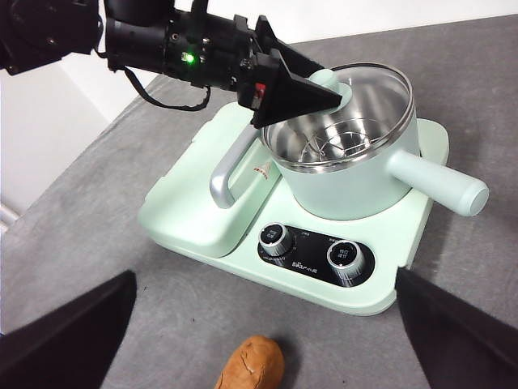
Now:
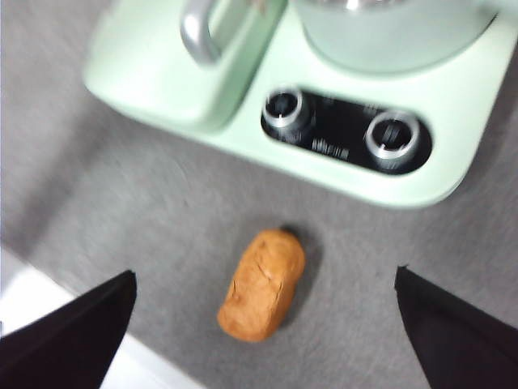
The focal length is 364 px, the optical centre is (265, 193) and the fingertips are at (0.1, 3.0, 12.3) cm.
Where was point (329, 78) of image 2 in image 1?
[306, 220]
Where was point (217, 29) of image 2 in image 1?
[234, 185]
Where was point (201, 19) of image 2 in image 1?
[224, 178]
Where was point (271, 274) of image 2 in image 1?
[252, 369]
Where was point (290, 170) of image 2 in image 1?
[275, 282]
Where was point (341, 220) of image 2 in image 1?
[316, 335]
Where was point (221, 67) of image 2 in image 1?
[233, 209]
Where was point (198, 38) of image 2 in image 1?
[221, 189]
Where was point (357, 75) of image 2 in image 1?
[325, 218]
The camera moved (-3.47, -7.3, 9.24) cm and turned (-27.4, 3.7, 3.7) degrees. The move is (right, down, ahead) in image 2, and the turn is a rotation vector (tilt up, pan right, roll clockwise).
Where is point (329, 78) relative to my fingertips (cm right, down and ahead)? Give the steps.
Same point in image 1: (306, 220)
Lens distortion: small
With the camera's turn undone = (306, 220) rotated by (27.4, -3.7, -3.7) degrees = (280, 35)
Disparity in x = 280 - 329 = -49 px
Pixels from centre = 280 - 265 = 15 px
Depth = (focal length × move right - pixels from centre × move ahead) / disparity = (364 × (-3.47) - 15 × 9.24) / (-49) = (-1263.08 - 138.6) / (-49) = -1401.68 / (-49) = 28.6 cm
Right of the camera = (x - centre x) × depth / focal length = (329 - 265) × 28.6 / 364 = 5.0 cm
Down from the camera = (y - centre y) × depth / focal length = (78 - 193) × 28.6 / 364 = -9.0 cm
Offset = (right, down, depth) - fingertips = (5.0, -9.0, 28.6) - (0.1, 3.0, 12.3) = (4.9, -12.0, 16.3) cm
Between the fingers? no
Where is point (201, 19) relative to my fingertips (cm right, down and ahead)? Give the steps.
Same point in image 1: (224, 178)
Lens distortion: small, but there's too little parallax to triangulate reliably
Estimated depth ≈ 27.3 cm
Right of the camera = (x - centre x) × depth / focal length = (201 - 265) × 27.3 / 364 = -4.8 cm
Down from the camera = (y - centre y) × depth / focal length = (19 - 193) × 27.3 / 364 = -13.0 cm
Offset = (right, down, depth) - fingertips = (-4.8, -13.0, 27.3) - (0.1, 3.0, 12.3) = (-4.9, -16.0, 15.0) cm
Between the fingers? no
